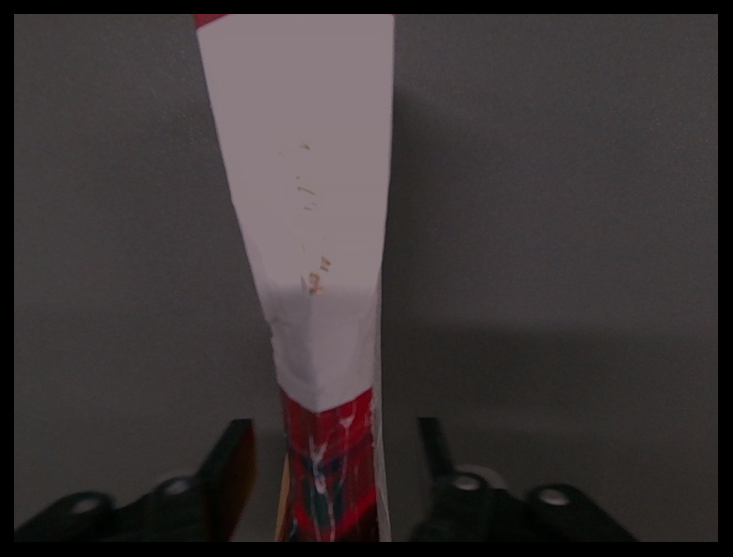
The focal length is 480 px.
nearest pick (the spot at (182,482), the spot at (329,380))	the spot at (329,380)
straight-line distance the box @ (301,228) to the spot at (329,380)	1.1 in
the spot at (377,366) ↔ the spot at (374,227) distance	4.8 in
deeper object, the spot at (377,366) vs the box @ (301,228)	the spot at (377,366)
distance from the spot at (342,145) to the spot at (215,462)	3.6 in
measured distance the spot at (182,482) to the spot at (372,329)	2.5 in
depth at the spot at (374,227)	3.5 in
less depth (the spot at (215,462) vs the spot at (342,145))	the spot at (342,145)
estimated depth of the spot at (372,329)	3.6 in
